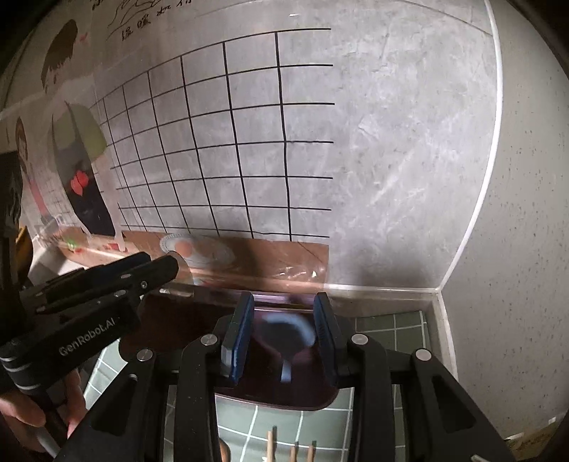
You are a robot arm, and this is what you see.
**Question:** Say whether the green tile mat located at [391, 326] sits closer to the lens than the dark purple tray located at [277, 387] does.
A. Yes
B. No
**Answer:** B.

